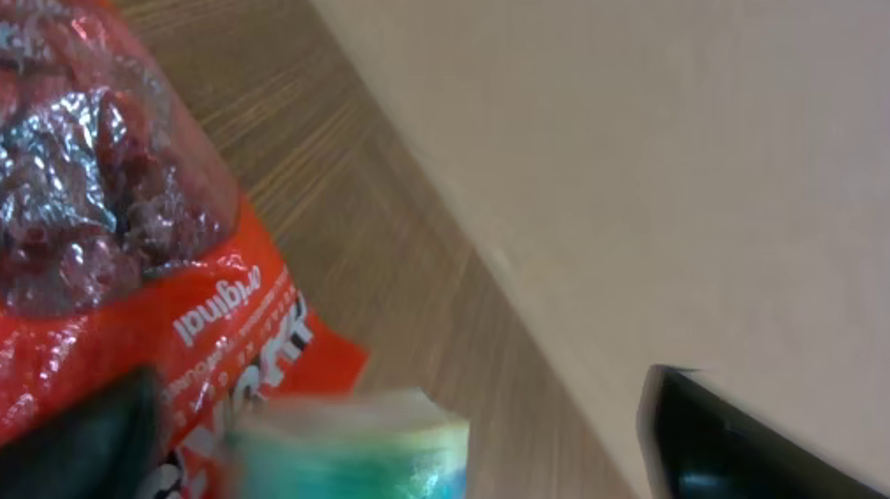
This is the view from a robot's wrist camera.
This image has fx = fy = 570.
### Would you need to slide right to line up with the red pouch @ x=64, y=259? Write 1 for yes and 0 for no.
0

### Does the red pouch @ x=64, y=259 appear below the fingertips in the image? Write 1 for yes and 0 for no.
0.

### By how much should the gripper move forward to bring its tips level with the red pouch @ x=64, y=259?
About 1.3 inches, forward only.

